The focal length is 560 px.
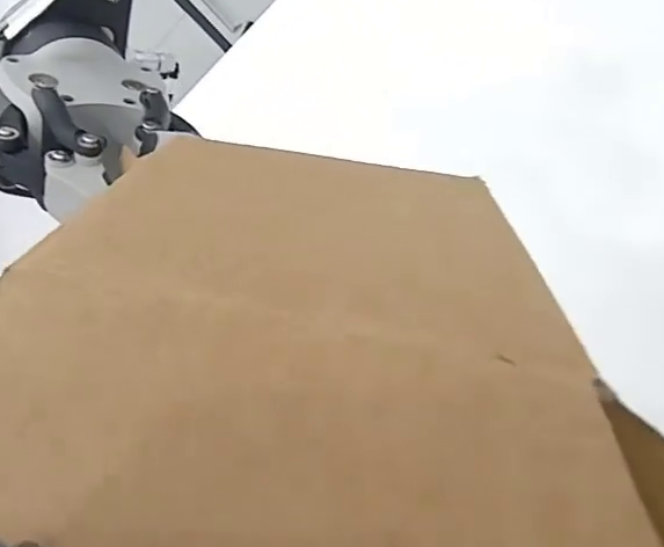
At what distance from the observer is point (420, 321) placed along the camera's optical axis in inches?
3.27

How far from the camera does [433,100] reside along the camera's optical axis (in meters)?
0.52

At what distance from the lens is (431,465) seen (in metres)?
0.06

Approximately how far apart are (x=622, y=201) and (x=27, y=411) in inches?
16.09

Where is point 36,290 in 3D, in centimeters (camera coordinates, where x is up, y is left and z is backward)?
(-0.3, 4.1, -7.1)

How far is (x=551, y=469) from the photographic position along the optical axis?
0.07 m

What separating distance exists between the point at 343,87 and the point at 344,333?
1.810 ft

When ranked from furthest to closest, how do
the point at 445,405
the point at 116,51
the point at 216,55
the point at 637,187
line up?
the point at 216,55 → the point at 637,187 → the point at 116,51 → the point at 445,405

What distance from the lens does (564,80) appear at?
17.97 inches

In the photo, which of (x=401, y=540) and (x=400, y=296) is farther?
(x=400, y=296)

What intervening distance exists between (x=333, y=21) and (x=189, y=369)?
25.79 inches

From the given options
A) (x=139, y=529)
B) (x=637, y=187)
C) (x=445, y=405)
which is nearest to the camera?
(x=139, y=529)

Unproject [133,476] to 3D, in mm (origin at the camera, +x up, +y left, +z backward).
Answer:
(-21, 20, -55)

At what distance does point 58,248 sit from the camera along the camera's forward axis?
0.08m

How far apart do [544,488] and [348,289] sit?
36 millimetres

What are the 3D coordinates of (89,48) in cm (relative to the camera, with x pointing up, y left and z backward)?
(10.2, 11.0, -23.8)

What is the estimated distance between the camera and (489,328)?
8.6 centimetres

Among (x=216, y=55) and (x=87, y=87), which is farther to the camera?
(x=216, y=55)

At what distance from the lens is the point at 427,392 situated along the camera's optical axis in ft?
0.24

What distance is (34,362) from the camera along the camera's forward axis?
0.06 m

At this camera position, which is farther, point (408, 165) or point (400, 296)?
point (408, 165)

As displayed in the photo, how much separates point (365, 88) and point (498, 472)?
0.55 metres

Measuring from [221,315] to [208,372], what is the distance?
0.034ft
